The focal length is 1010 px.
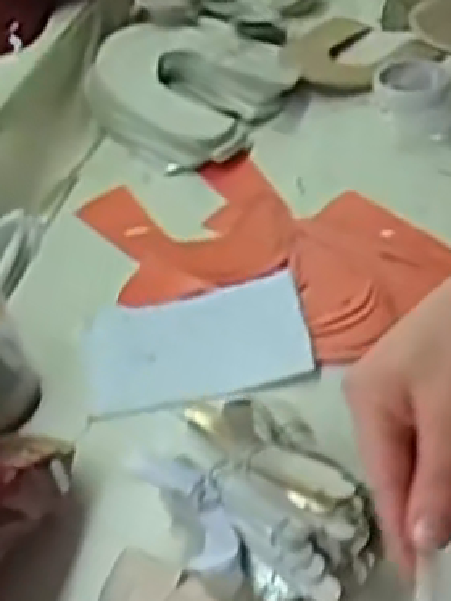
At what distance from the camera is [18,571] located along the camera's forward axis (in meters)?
0.812

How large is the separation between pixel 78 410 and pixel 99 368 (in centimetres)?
4.8

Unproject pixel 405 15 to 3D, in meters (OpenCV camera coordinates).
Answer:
(0.256, -0.400, 1.480)

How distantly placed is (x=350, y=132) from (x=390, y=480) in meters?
0.941

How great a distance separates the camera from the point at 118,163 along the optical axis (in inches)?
51.59

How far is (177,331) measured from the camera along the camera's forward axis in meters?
1.020

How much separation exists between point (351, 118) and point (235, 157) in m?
0.165

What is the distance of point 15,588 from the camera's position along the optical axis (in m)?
0.807

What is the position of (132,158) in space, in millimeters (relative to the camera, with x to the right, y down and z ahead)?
(-113, -173, 1308)

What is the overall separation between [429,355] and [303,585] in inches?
13.67

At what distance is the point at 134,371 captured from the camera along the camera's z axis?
99.0 cm

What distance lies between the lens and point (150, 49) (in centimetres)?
137.0

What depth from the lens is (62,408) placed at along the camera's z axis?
101.0cm

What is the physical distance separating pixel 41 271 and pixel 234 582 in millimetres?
531

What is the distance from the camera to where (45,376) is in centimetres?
102.2

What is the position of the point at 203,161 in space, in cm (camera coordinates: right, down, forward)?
(-2.5, -16.6, 127.4)

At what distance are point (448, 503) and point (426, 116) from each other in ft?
3.050

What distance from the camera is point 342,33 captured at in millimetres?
1532
